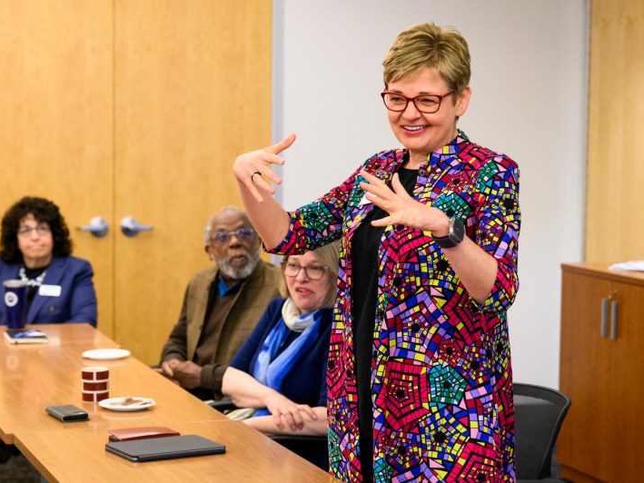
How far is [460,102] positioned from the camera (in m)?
2.08

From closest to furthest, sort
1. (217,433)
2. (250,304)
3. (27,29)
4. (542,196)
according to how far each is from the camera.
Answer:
(217,433)
(250,304)
(27,29)
(542,196)

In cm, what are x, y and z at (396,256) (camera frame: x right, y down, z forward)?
(15, 3, 199)

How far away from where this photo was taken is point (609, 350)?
4.22m

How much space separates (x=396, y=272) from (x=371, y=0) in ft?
13.1

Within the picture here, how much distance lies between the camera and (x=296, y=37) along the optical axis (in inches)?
217

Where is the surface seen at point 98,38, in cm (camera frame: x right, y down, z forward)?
(-119, -108, 516)

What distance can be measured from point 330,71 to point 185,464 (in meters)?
3.82

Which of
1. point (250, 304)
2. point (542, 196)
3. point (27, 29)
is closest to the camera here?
point (250, 304)

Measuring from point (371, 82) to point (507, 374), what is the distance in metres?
3.82

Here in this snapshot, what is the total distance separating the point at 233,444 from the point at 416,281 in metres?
0.65

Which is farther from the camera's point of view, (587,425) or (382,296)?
(587,425)

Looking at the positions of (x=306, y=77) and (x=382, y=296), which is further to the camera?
(x=306, y=77)

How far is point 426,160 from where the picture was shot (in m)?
2.10

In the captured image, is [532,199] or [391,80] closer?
[391,80]

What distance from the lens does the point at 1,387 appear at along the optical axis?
2999 mm

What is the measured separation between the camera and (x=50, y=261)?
15.1 ft

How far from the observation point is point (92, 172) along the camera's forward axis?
5193 mm

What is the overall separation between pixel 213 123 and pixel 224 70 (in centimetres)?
30

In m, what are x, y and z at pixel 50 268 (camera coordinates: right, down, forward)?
(-1.28, 0.13, 4.55)

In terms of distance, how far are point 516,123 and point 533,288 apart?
105 cm

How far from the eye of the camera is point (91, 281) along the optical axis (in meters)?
4.58

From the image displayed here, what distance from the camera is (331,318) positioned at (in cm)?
310
